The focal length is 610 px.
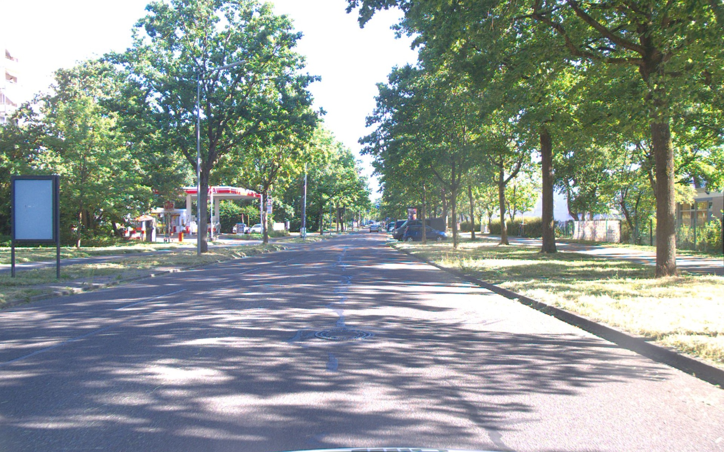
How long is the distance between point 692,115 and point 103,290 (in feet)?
84.5

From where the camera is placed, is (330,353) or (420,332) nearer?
(330,353)

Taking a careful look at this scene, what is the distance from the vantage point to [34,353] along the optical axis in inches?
302

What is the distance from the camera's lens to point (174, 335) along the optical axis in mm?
8464

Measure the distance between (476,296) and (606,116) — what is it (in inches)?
628

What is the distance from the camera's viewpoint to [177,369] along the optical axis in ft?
21.0

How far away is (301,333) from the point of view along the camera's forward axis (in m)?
8.42

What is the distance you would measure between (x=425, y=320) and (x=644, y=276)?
8136 millimetres

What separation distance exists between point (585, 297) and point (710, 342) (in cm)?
428

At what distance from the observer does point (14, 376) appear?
20.7ft

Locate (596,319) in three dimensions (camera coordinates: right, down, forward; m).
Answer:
(3.57, 1.45, 9.49)

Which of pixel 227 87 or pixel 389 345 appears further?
pixel 227 87

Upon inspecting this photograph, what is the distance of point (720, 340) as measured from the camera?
7319mm

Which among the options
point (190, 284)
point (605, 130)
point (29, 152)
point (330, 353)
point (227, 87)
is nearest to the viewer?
point (330, 353)

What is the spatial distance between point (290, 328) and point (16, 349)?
3.67 metres

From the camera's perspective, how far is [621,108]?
95.9 feet

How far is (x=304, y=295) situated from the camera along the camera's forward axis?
42.8 feet

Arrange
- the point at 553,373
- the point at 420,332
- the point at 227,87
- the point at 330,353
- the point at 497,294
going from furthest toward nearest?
1. the point at 227,87
2. the point at 497,294
3. the point at 420,332
4. the point at 330,353
5. the point at 553,373

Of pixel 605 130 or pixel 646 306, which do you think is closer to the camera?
pixel 646 306

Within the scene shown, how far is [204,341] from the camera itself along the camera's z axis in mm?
8029

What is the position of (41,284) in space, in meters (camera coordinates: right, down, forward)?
(-9.23, 1.68, 17.23)

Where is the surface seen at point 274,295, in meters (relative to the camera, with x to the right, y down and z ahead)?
(-1.97, 1.48, 12.87)

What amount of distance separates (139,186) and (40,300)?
2642 cm
